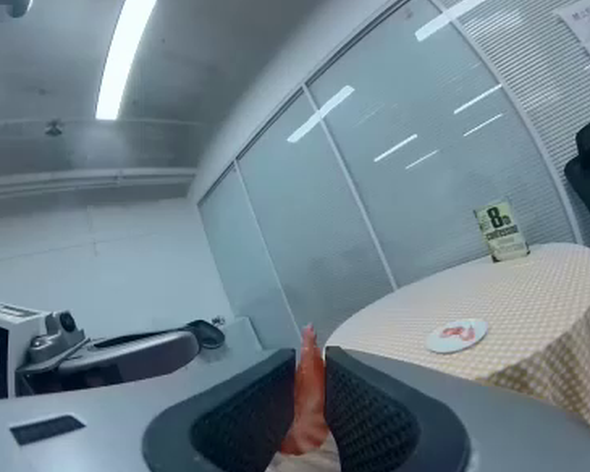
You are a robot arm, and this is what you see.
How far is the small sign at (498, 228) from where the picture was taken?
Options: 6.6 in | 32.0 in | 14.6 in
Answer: 32.0 in
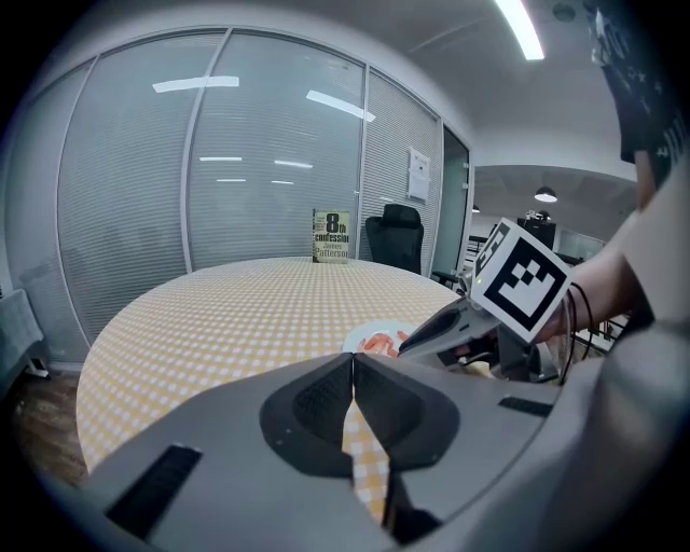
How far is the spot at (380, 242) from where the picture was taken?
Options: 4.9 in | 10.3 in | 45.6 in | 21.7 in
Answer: 45.6 in
